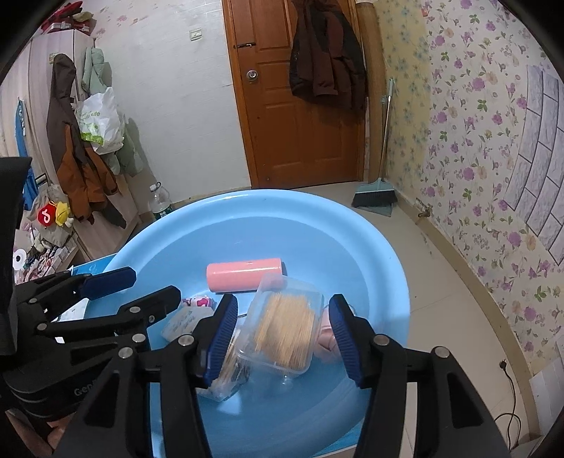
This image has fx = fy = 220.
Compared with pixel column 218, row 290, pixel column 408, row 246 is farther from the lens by 81 centimetres.
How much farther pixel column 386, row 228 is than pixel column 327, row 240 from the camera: 97 centimetres.
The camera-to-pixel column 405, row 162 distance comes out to 115 centimetres.
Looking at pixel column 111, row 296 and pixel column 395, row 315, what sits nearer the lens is pixel column 395, row 315.
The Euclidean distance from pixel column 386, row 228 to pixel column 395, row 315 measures 121 centimetres.
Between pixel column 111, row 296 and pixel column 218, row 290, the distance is 12 centimetres.
